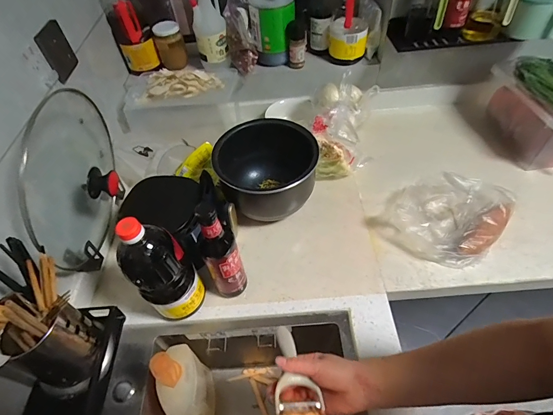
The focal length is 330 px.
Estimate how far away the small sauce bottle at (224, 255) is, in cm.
58.9
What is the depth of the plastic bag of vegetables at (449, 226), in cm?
72.7
